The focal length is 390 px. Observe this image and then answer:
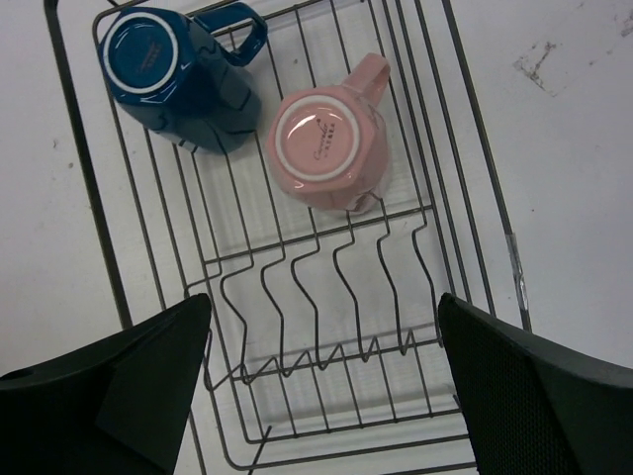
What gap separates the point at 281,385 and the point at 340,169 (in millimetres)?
235

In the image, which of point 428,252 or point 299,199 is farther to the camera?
point 428,252

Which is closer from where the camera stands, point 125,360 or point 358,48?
point 125,360

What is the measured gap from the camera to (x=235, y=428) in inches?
14.74

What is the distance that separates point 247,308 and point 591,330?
300 mm

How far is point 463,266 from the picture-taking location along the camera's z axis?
33.5cm

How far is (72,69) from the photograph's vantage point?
380mm

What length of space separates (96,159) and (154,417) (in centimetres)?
35.7

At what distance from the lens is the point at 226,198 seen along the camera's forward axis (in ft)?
1.19

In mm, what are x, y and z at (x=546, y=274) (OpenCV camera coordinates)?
(188, 26, 326)

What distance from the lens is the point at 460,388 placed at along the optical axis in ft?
0.41

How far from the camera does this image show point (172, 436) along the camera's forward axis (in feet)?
0.37

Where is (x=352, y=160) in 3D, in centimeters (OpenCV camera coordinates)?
(1.5, -4.5, 21.1)

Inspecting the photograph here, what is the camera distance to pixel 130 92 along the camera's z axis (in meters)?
0.23

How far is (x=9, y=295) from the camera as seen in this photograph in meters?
0.41

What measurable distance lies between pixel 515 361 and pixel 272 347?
0.989 ft

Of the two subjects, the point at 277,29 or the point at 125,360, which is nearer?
the point at 125,360
